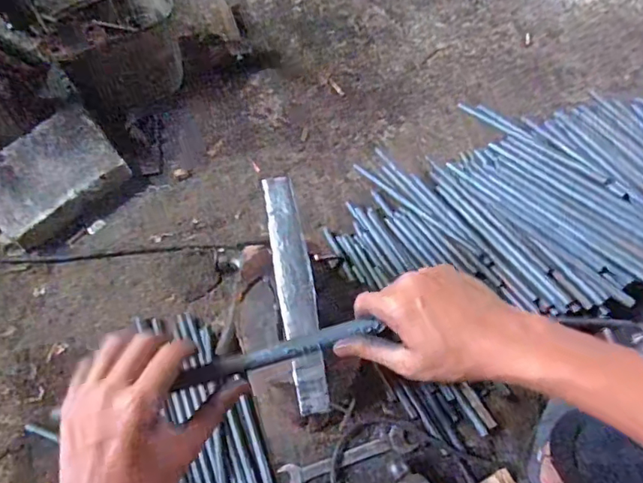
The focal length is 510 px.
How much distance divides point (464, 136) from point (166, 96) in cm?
69.0

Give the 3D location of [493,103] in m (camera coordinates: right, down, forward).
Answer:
(0.423, -0.341, 1.272)

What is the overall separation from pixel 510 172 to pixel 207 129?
2.232 ft

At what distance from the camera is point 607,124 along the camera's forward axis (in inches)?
40.58

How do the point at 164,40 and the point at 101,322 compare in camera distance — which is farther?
the point at 164,40

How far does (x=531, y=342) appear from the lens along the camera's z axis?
1.135 ft

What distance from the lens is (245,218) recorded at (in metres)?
1.110

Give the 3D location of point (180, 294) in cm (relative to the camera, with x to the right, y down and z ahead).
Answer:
(-27.6, 10.4, 100.5)

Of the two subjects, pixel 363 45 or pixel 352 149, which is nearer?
pixel 352 149

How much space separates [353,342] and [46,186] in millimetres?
899

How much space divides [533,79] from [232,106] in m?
0.751

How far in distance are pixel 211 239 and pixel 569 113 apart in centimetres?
77.9

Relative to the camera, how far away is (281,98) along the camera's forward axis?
127.9 cm

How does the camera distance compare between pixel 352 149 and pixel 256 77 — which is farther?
pixel 256 77

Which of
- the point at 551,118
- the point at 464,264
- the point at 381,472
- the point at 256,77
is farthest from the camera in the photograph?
the point at 256,77

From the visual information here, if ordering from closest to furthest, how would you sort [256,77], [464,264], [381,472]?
[381,472], [464,264], [256,77]

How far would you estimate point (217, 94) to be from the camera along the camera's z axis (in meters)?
1.267

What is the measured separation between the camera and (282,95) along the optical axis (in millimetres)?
1283

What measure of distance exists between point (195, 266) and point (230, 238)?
9.5 cm

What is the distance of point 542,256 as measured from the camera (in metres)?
0.911

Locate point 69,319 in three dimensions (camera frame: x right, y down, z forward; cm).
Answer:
(-48.0, 14.9, 97.6)

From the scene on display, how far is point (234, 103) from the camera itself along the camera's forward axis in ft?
4.144

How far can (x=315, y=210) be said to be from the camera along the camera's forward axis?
110.7 centimetres
